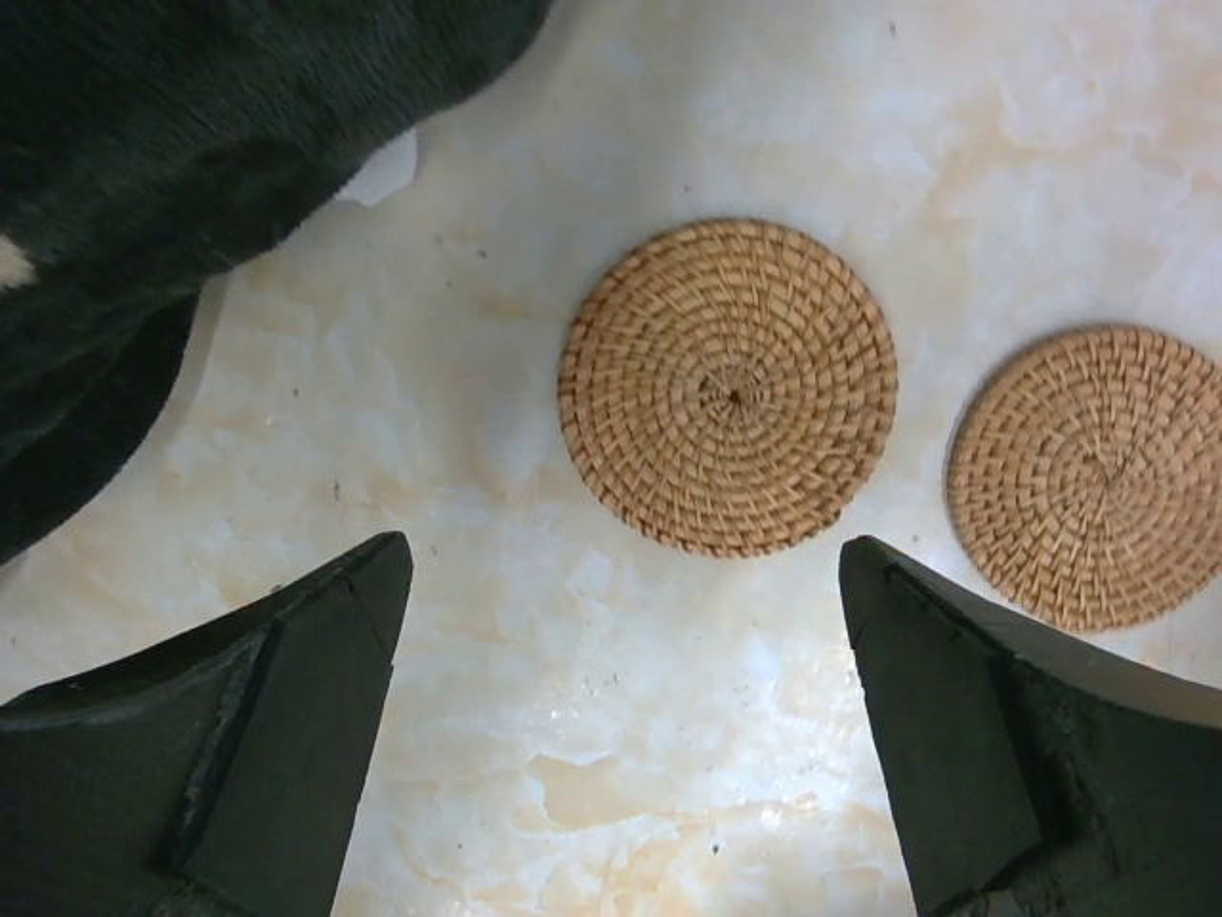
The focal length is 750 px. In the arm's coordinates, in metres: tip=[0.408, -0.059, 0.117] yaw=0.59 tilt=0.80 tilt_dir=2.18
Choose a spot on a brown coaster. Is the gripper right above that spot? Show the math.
Brown coaster: at (728, 371)
Where the gripper would land: (634, 499)
Error right in the image ≈ 0.029 m
Error up in the image ≈ 0.040 m
Image right, in the arm's axes = (cos(yaw), sin(yaw)) = (cos(0.59), sin(0.59)) = (0.831, 0.556)
Image up, in the arm's axes = (-sin(yaw), cos(yaw)) = (-0.556, 0.831)
Move = error right × image right + error up × image up = 0.029 × (0.831, 0.556) + 0.040 × (-0.556, 0.831) = (0.002, 0.049) m
Goal = tip + move = (0.408, -0.059) + (0.002, 0.049) = (0.410, -0.010) m
Length of the move = √(0.002² + 0.049²) = 0.049 m
Lined up (within 0.02 m)? 0.049 ≥ 0.02, so no
